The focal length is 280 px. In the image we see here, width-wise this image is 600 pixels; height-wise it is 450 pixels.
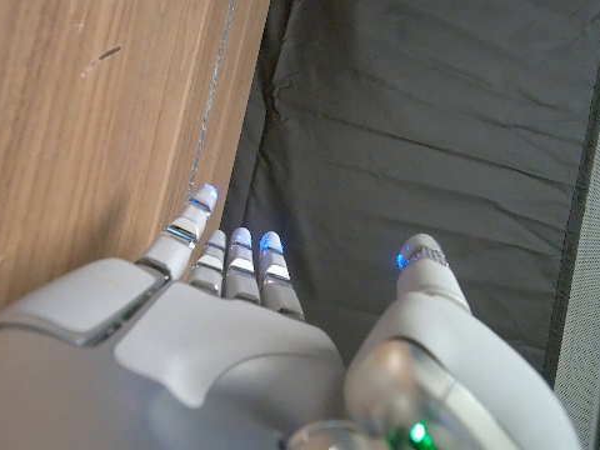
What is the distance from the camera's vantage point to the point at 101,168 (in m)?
0.159

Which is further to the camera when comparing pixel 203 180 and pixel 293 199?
pixel 293 199

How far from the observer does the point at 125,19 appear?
0.514 feet

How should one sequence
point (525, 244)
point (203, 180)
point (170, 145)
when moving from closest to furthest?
point (170, 145) < point (203, 180) < point (525, 244)

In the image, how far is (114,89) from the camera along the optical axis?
0.520ft

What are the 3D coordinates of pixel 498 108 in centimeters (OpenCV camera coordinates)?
(45.8, -25.1, 70.8)

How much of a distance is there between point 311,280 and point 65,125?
53.2 centimetres

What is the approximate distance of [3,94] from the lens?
95mm

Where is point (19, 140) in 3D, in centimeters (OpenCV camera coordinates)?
(-11.5, -3.2, 10.4)

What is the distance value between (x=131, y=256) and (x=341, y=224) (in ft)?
1.556

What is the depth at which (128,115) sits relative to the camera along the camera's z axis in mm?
176

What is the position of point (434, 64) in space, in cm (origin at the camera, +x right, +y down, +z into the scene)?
(30.7, -34.3, 69.1)

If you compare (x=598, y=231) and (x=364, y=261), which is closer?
(x=364, y=261)

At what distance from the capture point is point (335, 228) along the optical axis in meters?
0.631

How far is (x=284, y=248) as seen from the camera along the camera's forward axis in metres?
0.614

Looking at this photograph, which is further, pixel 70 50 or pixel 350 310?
pixel 350 310

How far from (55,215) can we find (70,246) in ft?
0.074

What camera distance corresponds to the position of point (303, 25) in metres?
0.653

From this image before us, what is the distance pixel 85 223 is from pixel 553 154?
925mm

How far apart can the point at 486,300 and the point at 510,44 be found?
56.1 centimetres

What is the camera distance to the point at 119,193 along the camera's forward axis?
183mm

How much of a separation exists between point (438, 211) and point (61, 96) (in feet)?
2.265

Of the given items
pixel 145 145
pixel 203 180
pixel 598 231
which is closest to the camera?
pixel 145 145
